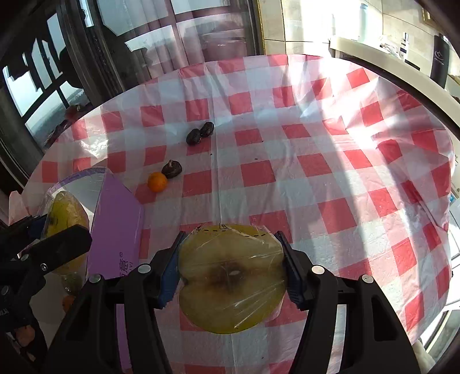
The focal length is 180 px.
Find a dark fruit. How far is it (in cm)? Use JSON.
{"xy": [173, 168], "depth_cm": 32.9}
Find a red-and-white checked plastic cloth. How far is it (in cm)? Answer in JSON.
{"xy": [318, 151], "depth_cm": 32.8}
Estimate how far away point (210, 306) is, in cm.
7.3
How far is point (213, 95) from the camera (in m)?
0.364
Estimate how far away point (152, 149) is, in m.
0.402
